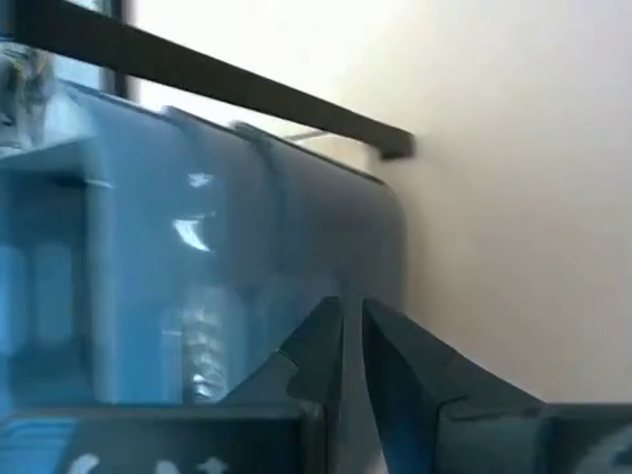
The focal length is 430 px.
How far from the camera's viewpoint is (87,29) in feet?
0.29

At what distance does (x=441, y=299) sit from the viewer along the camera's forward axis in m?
0.21

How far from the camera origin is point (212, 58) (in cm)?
11.3

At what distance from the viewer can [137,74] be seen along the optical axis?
9.8 cm

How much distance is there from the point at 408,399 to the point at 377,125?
5.46 inches

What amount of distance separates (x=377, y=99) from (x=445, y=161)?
0.170 feet

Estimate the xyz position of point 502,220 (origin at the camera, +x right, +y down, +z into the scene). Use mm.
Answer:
(85, -7, 194)

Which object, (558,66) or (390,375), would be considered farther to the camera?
(558,66)

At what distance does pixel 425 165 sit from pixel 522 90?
0.05 m

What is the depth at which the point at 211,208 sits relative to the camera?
0.12 meters

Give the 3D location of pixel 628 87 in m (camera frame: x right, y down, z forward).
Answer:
(0.121, -0.058, 0.165)

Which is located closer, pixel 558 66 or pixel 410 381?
pixel 410 381

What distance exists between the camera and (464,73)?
0.20 m

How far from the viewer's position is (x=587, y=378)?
17.7 centimetres

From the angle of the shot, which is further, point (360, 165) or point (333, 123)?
point (360, 165)

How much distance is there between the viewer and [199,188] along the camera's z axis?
11.5cm

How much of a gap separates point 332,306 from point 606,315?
13.6 centimetres
